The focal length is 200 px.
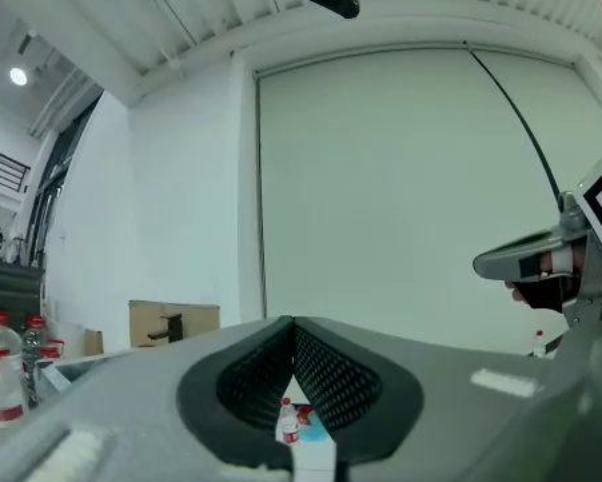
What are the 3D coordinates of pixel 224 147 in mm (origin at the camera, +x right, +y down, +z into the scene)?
(-370, -453, 875)

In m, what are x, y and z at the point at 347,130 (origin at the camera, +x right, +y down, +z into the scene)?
(0.259, -0.594, 0.981)

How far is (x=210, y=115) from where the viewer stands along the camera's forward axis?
0.97m

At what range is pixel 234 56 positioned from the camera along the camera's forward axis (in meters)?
1.04

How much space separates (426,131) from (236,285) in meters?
1.19

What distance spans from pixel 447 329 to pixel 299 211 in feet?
2.81

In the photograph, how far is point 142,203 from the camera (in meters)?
0.96

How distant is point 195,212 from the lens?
853 mm

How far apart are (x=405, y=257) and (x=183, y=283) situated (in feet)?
3.18

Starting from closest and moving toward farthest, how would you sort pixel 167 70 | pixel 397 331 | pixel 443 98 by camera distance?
pixel 397 331 → pixel 443 98 → pixel 167 70

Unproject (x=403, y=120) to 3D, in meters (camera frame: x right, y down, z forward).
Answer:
(0.571, -0.642, 0.926)

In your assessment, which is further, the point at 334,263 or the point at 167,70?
the point at 167,70

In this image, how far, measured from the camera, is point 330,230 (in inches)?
35.91

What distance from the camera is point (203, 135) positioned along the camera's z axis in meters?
0.94

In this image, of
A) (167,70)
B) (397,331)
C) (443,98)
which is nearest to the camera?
(397,331)

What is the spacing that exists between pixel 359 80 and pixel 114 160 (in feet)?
6.22

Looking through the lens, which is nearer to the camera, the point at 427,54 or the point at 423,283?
the point at 423,283

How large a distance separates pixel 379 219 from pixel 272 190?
54.1 centimetres

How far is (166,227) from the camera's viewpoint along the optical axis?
0.88m

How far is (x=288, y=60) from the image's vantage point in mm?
1135

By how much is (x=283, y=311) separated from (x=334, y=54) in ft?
5.53

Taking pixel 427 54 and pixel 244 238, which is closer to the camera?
pixel 244 238

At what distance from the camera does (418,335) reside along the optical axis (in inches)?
30.21
